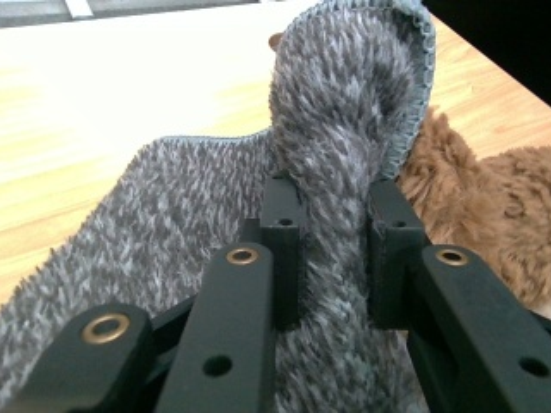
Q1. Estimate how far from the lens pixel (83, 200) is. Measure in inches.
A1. roughly 9.6in

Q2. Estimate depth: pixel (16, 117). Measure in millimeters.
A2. roughly 275mm

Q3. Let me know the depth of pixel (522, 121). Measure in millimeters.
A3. roughly 388mm

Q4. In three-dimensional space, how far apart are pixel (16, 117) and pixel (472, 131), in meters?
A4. roughly 0.390m

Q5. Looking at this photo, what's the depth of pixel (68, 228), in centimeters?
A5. roughly 23.2cm

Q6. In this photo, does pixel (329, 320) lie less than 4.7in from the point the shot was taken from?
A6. yes

